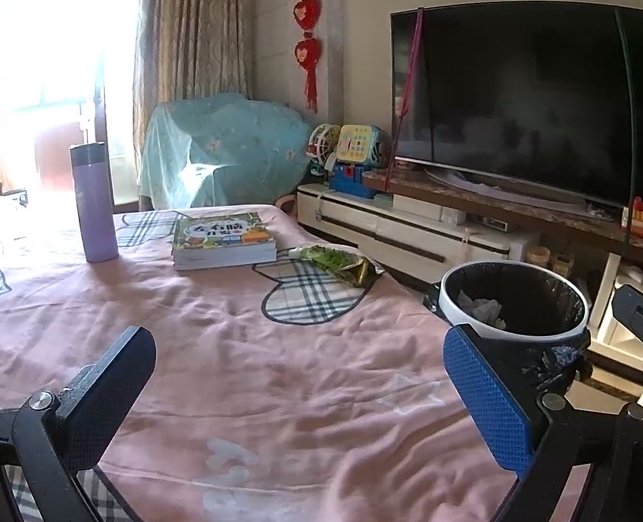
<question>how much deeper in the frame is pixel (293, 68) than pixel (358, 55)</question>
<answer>29.7 centimeters</answer>
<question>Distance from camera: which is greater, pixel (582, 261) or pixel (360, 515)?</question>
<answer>pixel (582, 261)</answer>
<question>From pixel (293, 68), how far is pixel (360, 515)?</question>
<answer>234.2 centimeters</answer>
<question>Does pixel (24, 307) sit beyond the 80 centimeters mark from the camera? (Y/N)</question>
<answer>N</answer>
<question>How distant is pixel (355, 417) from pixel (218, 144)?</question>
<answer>177.1 centimeters</answer>
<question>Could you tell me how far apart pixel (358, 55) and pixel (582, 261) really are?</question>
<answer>156.6 centimeters</answer>
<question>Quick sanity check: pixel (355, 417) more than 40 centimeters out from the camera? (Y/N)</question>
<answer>N</answer>
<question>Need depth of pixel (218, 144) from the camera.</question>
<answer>175.6 centimeters</answer>
